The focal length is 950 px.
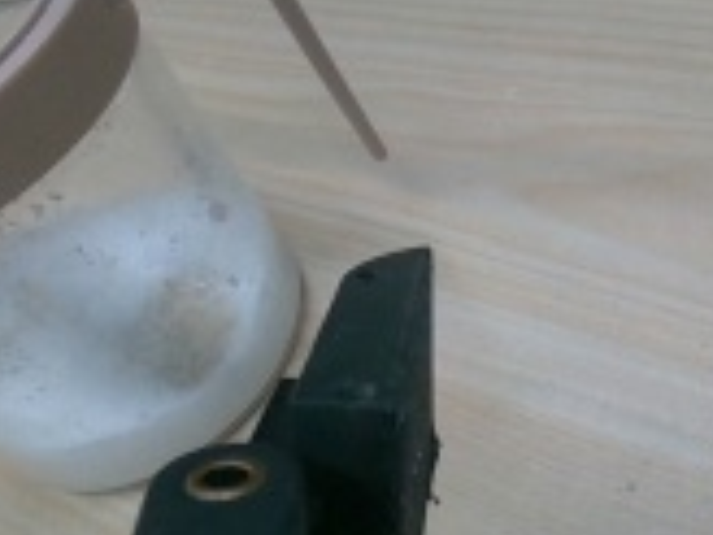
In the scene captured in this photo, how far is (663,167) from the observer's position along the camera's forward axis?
0.21 metres

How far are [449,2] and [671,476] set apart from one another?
0.17 meters

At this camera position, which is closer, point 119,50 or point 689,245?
point 119,50

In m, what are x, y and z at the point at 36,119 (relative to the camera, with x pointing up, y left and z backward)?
(0.023, 0.048, -0.154)

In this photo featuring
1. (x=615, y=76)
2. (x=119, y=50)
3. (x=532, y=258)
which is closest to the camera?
(x=119, y=50)

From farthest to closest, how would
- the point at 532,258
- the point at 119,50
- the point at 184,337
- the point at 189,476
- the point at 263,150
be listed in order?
the point at 263,150
the point at 532,258
the point at 184,337
the point at 119,50
the point at 189,476

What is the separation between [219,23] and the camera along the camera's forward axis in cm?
32.7

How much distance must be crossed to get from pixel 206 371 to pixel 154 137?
0.160ft

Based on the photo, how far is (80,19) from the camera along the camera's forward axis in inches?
6.32

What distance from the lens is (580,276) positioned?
7.97 inches

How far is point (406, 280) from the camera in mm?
95

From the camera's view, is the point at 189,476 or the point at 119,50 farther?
the point at 119,50

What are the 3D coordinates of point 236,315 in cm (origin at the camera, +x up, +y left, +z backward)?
(-1.0, 2.3, -19.9)

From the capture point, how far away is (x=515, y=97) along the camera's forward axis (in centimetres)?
24.8

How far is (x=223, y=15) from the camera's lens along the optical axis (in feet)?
1.09

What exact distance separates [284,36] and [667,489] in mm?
199

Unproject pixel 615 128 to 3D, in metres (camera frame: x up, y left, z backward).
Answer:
(0.034, -0.064, -0.227)

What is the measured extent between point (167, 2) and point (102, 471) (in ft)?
0.66

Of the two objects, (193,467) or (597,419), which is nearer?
(193,467)

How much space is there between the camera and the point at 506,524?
0.566ft

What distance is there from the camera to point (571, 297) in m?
0.20

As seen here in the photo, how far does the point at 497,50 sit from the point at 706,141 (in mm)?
73
